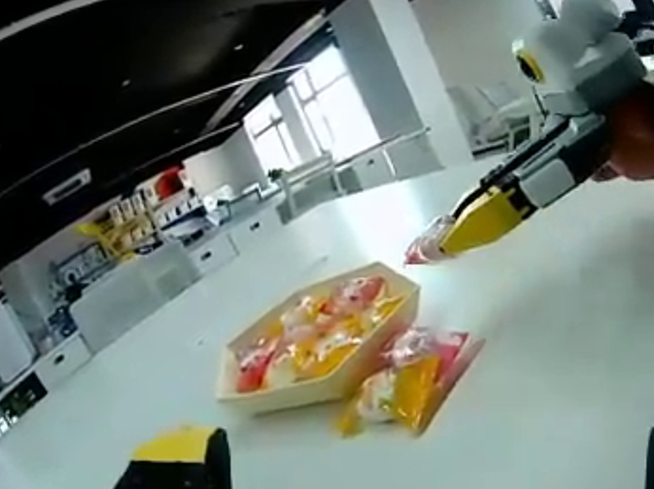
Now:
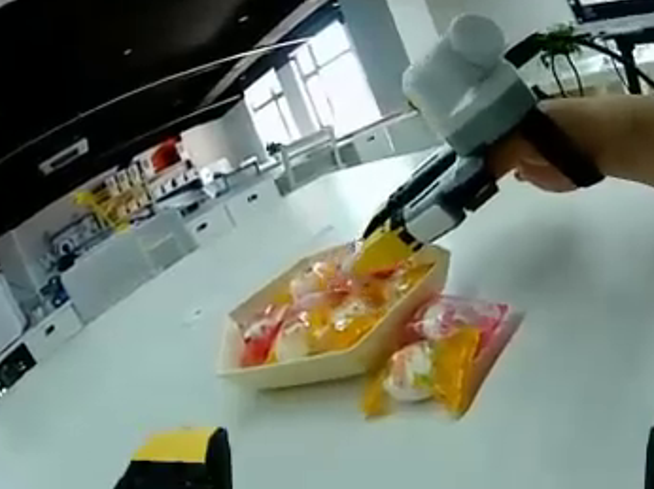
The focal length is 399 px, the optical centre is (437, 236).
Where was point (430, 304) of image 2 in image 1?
[399, 335]
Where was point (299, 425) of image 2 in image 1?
[287, 443]
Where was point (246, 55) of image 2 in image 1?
[244, 82]
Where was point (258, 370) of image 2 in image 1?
[251, 396]
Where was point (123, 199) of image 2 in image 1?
[128, 228]
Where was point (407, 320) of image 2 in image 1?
[379, 349]
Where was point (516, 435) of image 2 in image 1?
[465, 451]
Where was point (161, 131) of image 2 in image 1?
[163, 159]
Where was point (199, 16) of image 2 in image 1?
[195, 45]
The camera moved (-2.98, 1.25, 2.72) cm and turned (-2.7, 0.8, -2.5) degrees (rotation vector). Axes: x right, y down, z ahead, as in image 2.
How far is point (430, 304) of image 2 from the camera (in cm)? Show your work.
In image 1: (399, 335)
Lens distortion: small
Corrected for the turn = (399, 335) rotated by (2.7, -0.8, 2.5) degrees = (390, 314)
Shift in x = 390 - 430 = -40 px
Pixels from centre = 390 - 437 = -47 px
Depth = (focal length · move right - pixels from centre · move ahead) / shift = (399 · (-2.98) - (-47) · 2.72) / (-40) = (-1189.02 - (-127.84)) / (-40) = -1061.18 / (-40) = 26.5 cm
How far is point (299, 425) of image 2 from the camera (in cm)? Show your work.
In image 1: (287, 443)
Lens distortion: too large to triangulate
Estimated depth ≈ 22.0 cm
